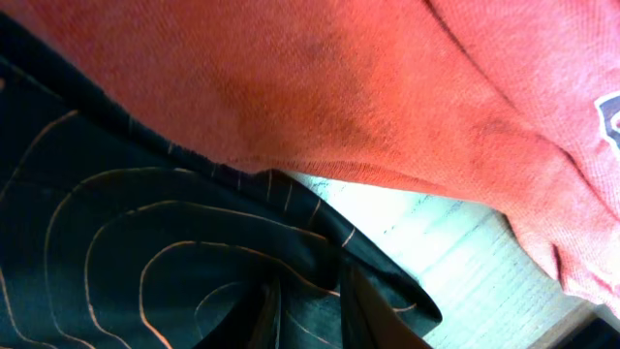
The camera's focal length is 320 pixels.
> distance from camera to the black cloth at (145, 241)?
Roughly 0.083 metres.
